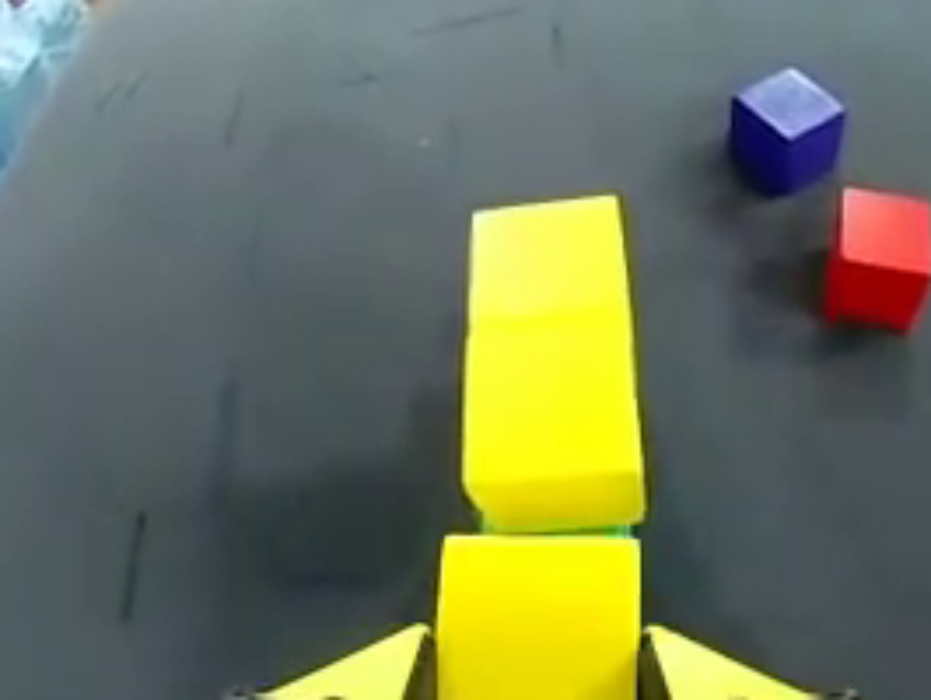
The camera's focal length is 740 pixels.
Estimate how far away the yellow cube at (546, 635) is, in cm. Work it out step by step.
Actual size: about 3.1 cm
Endpoints: (435, 635), (638, 635)
Size in the image = 638 - 435 = 203 px
Distance = focal length * actual size / size in the image = 740 * 3.1 / 203 = 11.3 cm
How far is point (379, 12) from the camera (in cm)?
36.2
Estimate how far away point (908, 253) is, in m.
0.20
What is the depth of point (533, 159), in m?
0.29
